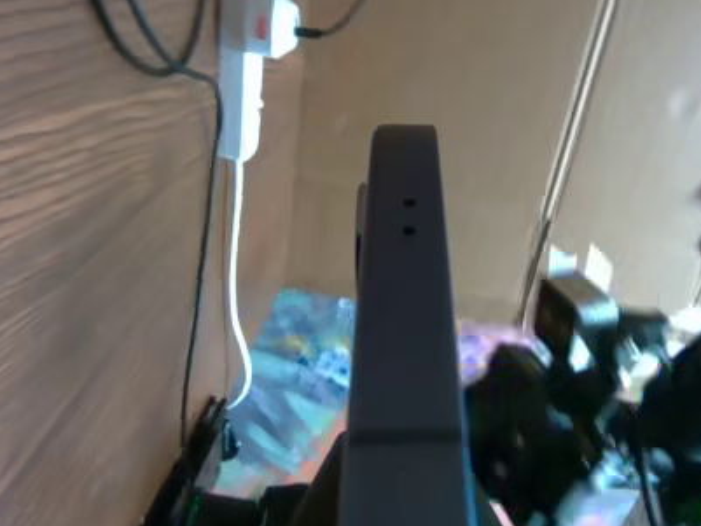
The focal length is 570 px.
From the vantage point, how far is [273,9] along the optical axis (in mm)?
468

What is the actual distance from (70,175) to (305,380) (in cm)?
91.4

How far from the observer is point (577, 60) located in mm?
846

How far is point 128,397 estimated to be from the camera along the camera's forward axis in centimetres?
44.1

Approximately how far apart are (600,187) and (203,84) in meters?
0.70

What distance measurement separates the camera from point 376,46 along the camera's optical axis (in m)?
0.87

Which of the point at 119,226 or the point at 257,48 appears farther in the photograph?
the point at 257,48

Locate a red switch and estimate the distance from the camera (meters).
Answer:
(263,25), 0.475 meters

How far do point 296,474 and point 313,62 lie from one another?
0.86 meters

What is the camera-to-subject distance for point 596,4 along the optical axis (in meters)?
0.81

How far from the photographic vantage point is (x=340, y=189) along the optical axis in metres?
0.98

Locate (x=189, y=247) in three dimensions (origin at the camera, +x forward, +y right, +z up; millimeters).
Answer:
(516, -140, 14)

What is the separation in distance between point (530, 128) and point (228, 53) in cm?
56.2

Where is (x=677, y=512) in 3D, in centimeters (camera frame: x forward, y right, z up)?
(34.6, 21.1, -16.2)

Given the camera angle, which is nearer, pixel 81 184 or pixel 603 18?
pixel 81 184

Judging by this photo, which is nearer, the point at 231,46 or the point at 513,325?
the point at 231,46

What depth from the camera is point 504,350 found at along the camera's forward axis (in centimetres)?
33.7

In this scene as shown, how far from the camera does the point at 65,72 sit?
0.29m
